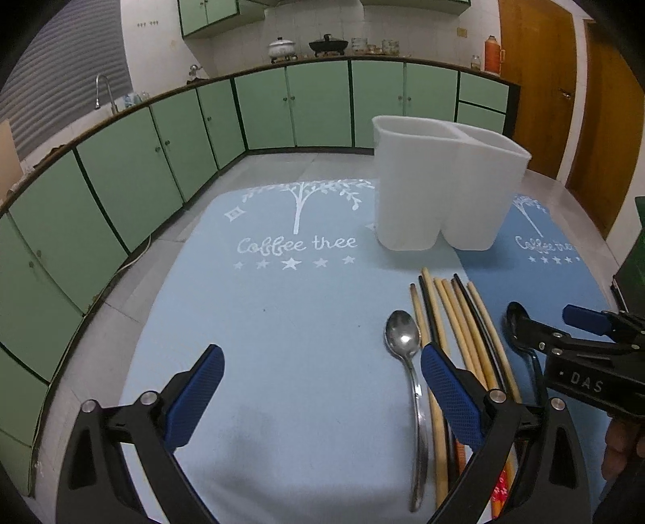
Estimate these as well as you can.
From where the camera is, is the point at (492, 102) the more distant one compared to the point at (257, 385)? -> yep
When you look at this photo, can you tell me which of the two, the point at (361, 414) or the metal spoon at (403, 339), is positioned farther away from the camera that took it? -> the metal spoon at (403, 339)
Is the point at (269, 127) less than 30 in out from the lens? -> nope
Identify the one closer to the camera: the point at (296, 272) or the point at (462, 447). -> the point at (462, 447)
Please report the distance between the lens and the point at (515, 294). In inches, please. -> roughly 7.6 in
